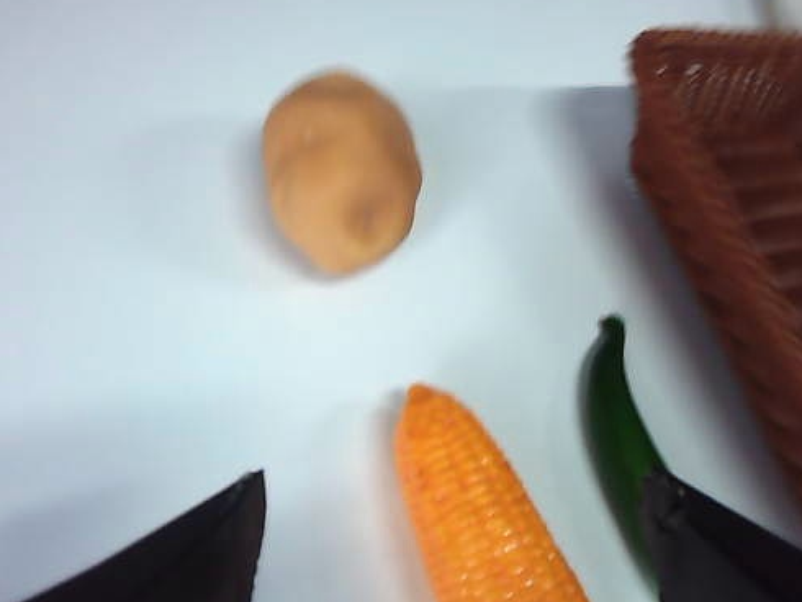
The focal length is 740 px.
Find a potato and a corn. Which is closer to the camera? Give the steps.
Potato: at (342, 169), depth ≈ 28.3 cm
Corn: at (501, 571), depth ≈ 23.6 cm
Depths: 23.6 < 28.3
Answer: corn
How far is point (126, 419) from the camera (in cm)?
27.2
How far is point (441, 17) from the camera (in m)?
0.45
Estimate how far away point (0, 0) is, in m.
0.34
